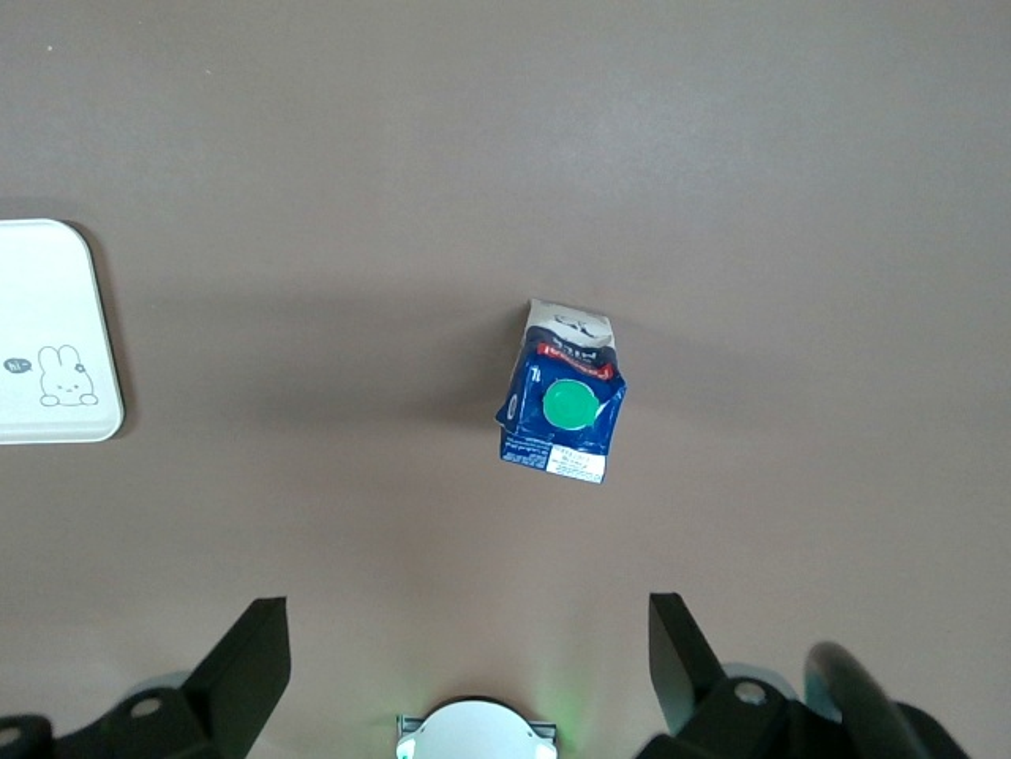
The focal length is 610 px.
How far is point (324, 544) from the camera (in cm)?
65.7
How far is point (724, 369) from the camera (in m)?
0.59
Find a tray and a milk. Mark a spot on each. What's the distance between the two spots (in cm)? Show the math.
Tray: at (48, 356), depth ≈ 60.2 cm
Milk: at (561, 408), depth ≈ 39.4 cm
Gap in the image plane ≈ 49.4 cm
Depth gap = 60.2 - 39.4 = 20.8 cm
Total distance = √(gap in the image plane² + depth gap²) = √(49.4² + 20.8²) = 53.6 cm
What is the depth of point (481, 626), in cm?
68.1
